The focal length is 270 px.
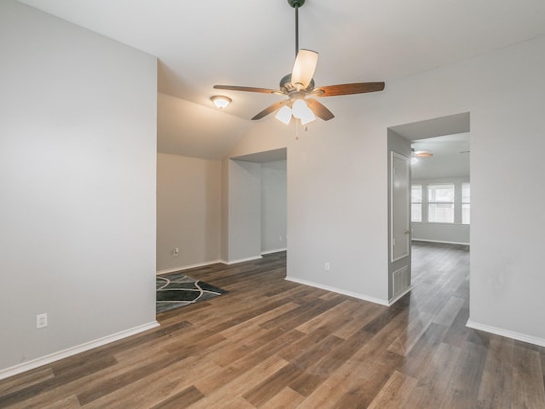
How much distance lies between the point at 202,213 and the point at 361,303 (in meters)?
3.74

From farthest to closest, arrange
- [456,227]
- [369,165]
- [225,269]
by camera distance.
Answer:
1. [456,227]
2. [225,269]
3. [369,165]

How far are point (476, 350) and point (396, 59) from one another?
3.04 meters

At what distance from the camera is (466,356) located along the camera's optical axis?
2.32 metres

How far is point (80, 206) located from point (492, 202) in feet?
13.3

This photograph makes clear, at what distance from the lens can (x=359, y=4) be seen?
2100 mm

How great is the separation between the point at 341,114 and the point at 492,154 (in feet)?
6.29

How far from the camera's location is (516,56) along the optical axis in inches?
101

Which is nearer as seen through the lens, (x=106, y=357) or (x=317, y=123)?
(x=106, y=357)

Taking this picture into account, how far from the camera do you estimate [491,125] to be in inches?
107

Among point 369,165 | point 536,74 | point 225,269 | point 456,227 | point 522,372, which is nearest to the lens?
point 522,372

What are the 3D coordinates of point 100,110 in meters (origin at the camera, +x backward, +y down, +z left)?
(-2.60, -0.90, 1.65)

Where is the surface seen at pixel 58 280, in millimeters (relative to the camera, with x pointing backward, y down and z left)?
(-2382, 662, 1867)

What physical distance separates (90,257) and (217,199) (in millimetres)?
3658

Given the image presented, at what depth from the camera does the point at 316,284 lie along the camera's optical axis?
4.26 metres

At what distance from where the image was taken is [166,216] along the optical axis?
5.31 m

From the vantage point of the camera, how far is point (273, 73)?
327cm

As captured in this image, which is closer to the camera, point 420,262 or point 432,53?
point 432,53

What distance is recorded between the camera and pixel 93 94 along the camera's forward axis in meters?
2.57

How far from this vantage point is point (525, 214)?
8.34ft

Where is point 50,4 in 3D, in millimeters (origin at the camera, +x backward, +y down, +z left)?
(-2242, -1650, 1827)

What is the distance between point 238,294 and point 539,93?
416cm

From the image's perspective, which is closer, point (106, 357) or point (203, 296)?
point (106, 357)
